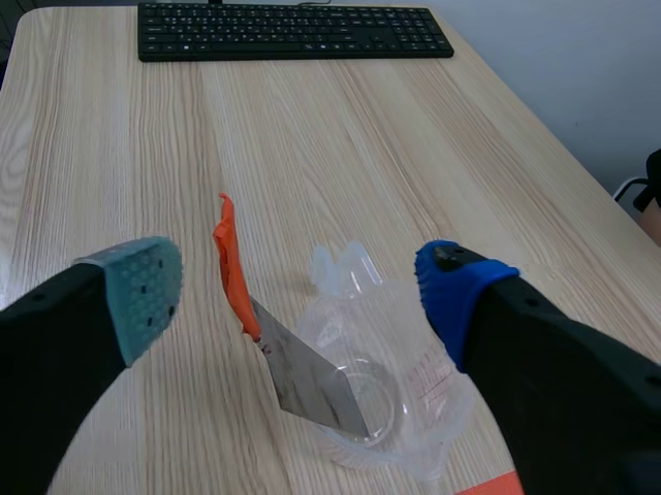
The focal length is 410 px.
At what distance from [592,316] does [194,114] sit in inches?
17.11

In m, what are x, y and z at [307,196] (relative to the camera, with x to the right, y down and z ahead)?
(-0.028, -0.047, 0.386)

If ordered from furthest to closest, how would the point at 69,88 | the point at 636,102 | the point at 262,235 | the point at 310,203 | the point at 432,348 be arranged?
the point at 636,102, the point at 69,88, the point at 310,203, the point at 262,235, the point at 432,348

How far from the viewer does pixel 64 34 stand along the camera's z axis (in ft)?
1.623

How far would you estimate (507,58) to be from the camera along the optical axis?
68.5cm

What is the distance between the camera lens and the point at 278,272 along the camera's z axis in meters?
0.330

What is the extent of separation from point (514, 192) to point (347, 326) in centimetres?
24.7

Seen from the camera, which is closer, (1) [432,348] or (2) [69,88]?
(1) [432,348]

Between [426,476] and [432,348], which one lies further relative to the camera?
[432,348]

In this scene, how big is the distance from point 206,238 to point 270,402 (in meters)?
0.148

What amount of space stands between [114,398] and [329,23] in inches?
21.01

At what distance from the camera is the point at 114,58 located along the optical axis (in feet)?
1.568

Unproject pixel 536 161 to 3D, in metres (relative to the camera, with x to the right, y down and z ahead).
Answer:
(0.232, -0.098, 0.467)

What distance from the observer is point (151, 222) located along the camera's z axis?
13.56 inches

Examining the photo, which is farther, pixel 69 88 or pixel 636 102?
pixel 636 102

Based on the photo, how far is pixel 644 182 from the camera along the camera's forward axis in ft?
2.075

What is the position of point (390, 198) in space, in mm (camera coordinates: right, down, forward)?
(53, -46, 399)

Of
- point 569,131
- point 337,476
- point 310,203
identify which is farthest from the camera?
point 569,131

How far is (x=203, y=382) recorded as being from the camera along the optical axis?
27.1 centimetres

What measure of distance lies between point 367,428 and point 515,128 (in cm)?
41.0

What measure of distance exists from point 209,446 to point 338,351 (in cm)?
10.5

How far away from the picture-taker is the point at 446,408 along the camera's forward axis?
11.07 inches

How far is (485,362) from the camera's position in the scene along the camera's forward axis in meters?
0.097
